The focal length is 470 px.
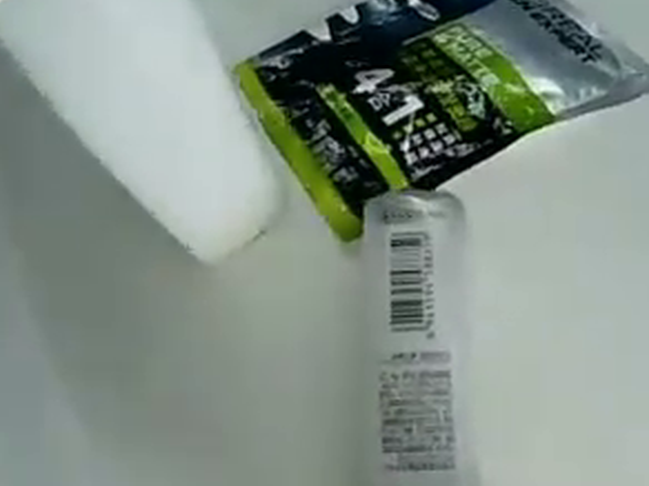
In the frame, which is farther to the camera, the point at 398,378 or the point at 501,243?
the point at 501,243

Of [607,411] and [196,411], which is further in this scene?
[196,411]

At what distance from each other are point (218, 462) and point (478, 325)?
0.295 feet

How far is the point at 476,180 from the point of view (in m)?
0.153

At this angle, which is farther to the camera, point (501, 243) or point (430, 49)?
point (430, 49)

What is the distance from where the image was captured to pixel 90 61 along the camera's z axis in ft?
0.271

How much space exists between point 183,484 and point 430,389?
86 mm

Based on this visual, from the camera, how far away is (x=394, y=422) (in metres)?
0.099

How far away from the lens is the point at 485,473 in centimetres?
11.1

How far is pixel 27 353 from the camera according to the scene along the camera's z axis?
0.166 meters

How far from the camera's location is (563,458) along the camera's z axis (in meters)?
0.108

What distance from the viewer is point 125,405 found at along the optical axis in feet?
0.477

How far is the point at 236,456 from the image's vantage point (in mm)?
130

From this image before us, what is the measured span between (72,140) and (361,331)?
0.186 meters

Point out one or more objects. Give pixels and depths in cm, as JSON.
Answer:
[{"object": "green-and-black foil sachet", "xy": [441, 76], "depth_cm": 17.4}, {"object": "white label", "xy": [416, 385], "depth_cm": 10.1}]

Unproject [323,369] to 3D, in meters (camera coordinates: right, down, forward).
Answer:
(-0.001, 0.037, 0.136)

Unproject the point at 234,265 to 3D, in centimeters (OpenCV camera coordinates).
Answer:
(-3.1, 0.7, 15.9)

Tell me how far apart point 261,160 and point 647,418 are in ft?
0.467
